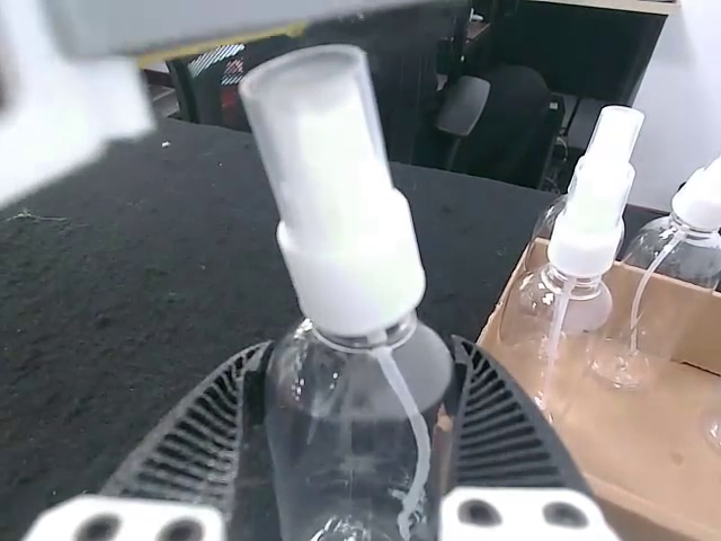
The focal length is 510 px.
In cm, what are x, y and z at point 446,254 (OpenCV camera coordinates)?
(6.1, -0.8, 33.4)

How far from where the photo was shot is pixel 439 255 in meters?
0.333

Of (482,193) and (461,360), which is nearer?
(461,360)

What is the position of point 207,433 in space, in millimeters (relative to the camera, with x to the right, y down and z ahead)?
(-26, 30, 92)

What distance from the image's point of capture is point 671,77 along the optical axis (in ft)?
4.699

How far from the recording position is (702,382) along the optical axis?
0.268 m

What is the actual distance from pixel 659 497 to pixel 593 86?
1408mm

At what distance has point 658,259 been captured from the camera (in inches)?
9.60

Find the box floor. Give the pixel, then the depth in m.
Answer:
(659, 445), 0.244 m

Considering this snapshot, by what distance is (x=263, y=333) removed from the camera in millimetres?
284

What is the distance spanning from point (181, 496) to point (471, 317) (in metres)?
0.235

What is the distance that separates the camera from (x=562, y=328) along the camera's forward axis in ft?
0.667

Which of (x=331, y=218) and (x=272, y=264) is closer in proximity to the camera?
(x=331, y=218)

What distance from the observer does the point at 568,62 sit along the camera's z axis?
1360 millimetres

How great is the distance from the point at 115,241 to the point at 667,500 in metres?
0.337

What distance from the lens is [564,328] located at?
7.99 inches

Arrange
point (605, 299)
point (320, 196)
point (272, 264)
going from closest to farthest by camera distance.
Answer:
1. point (320, 196)
2. point (605, 299)
3. point (272, 264)

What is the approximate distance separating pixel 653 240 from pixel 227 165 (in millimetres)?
300
